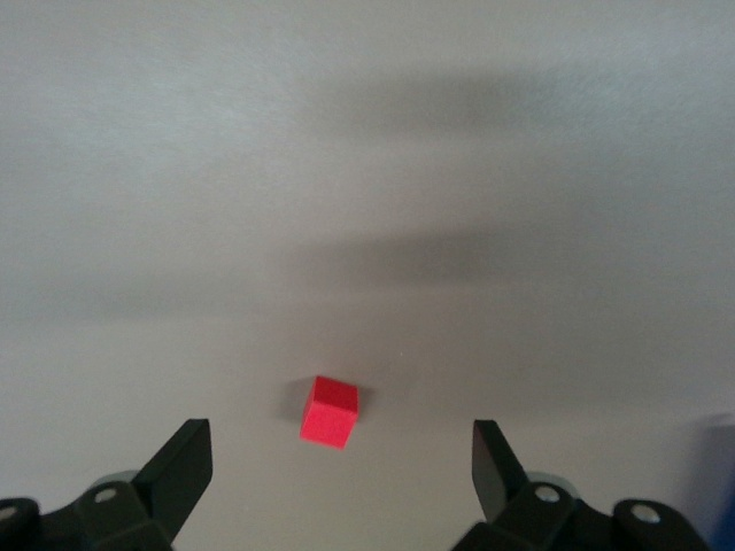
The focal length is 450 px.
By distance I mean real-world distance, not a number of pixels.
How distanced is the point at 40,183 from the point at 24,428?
0.666 ft

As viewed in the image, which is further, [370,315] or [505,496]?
[370,315]

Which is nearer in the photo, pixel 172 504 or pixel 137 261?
pixel 172 504

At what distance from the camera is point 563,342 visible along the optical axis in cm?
33.8

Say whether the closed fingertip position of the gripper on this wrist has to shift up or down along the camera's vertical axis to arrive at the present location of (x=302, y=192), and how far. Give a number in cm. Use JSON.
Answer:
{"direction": "up", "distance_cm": 11.9}

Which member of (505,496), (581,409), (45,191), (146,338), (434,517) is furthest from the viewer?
(434,517)

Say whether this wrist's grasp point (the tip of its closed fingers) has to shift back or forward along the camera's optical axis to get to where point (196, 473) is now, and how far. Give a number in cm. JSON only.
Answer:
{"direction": "back", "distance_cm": 2.6}

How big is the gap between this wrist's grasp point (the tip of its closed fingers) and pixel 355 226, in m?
0.167

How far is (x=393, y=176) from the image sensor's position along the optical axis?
0.943 feet

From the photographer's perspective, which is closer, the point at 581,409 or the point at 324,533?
the point at 581,409

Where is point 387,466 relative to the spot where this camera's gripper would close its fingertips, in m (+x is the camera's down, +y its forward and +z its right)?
(0.096, 0.213, 0.024)

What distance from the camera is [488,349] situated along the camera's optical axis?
1.108 ft

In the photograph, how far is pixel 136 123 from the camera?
27.0cm

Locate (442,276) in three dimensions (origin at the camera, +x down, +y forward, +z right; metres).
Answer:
(-0.003, 0.314, 0.051)

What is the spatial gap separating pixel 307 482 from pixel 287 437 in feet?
0.166

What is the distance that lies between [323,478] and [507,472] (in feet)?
0.978

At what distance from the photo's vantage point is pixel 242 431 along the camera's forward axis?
358 mm

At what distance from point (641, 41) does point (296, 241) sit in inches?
9.62

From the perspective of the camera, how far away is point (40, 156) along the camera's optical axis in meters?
0.275

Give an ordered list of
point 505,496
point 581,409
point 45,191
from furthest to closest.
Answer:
1. point 581,409
2. point 45,191
3. point 505,496

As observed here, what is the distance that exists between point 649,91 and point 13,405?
1.649ft

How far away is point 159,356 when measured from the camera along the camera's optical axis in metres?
0.330

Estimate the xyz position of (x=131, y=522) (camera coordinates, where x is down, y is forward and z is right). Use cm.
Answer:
(5.1, 9.3, -5.0)

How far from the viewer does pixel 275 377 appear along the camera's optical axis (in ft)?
1.118

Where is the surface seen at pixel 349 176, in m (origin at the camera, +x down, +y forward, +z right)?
(-0.067, 0.286, -0.014)

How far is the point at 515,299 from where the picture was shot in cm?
32.3

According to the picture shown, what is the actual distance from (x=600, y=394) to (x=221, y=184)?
0.328 m
